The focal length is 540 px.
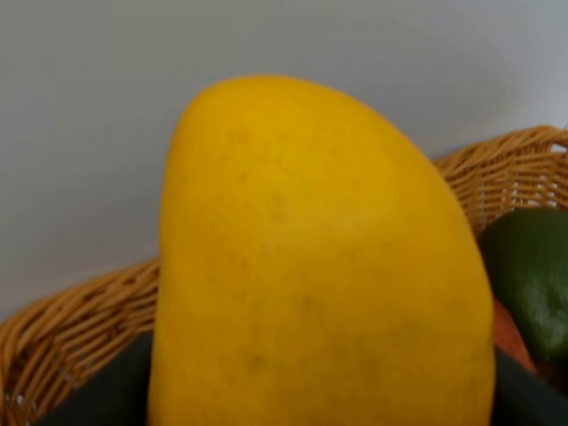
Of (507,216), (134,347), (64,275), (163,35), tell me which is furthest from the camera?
(507,216)

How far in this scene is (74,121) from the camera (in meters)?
0.173

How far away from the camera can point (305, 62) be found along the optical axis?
8.29 inches

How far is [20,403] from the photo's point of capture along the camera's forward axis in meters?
0.184

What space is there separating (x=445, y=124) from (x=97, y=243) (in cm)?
18.0

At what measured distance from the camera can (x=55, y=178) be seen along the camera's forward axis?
0.586 ft

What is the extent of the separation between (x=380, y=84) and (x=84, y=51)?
0.415 feet

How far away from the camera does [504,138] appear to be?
27.7cm

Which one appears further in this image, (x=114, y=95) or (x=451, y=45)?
(x=451, y=45)

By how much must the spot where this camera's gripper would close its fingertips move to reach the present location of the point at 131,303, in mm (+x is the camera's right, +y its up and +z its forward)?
(-63, -3, 81)

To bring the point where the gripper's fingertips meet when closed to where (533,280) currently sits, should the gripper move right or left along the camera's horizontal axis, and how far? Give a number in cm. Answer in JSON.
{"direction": "right", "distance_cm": 9.5}

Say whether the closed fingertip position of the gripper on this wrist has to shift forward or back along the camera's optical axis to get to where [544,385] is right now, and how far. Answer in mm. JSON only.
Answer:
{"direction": "back", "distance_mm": 31}

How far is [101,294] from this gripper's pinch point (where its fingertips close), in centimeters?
10.5

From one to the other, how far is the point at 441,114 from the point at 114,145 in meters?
0.164

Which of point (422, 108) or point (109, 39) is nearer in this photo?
point (109, 39)

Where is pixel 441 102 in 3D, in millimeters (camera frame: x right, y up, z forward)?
(75, 56, 266)

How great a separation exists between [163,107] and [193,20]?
0.031 m

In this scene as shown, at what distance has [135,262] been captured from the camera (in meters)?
0.221

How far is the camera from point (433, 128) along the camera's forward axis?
27.6 centimetres

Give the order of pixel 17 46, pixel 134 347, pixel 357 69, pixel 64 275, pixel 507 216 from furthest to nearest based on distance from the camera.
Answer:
pixel 507 216 > pixel 357 69 > pixel 64 275 > pixel 17 46 > pixel 134 347

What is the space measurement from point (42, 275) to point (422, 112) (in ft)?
0.600

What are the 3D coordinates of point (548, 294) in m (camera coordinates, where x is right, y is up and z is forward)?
(0.102, -0.030, 0.213)

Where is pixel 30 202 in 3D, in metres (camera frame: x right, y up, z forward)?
(-0.084, 0.004, 0.178)

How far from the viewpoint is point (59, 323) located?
0.189 meters

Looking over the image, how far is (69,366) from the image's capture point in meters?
0.197

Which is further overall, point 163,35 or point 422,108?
point 422,108

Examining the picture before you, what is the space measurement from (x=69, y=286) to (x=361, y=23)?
152 millimetres
